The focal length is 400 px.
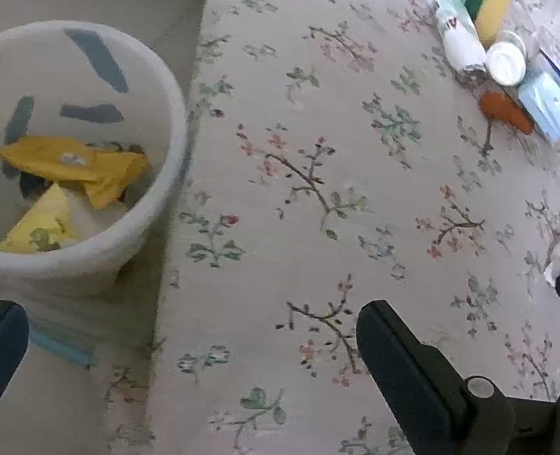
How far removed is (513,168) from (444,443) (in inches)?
11.00

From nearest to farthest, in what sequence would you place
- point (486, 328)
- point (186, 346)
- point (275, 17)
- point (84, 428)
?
point (186, 346)
point (486, 328)
point (275, 17)
point (84, 428)

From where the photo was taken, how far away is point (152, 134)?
292 mm

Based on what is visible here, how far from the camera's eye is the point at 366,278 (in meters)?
0.210

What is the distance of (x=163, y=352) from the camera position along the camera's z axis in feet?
0.577

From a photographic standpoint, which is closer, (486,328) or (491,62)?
(486,328)

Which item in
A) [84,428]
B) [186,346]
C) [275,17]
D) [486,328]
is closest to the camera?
[186,346]

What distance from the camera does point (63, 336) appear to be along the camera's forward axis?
32.1 cm

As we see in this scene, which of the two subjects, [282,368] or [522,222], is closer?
[282,368]

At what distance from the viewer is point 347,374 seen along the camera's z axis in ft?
0.618

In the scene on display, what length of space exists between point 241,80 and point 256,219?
96 millimetres

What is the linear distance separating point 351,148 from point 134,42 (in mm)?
164

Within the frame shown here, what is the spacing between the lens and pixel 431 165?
25.2cm

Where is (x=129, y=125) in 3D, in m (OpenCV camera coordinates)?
(-0.128, -0.088, 0.316)

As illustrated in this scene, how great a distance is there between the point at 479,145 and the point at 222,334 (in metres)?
0.234

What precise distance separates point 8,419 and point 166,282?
0.384 metres

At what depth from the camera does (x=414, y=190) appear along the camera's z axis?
0.239 m

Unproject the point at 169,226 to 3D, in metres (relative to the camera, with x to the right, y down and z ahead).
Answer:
(-0.059, 0.000, 0.206)

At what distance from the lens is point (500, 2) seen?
0.904 ft

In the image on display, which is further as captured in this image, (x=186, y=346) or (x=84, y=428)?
(x=84, y=428)

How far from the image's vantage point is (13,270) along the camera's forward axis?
17.3cm

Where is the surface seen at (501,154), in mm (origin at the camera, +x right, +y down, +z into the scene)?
(183, -53, 282)
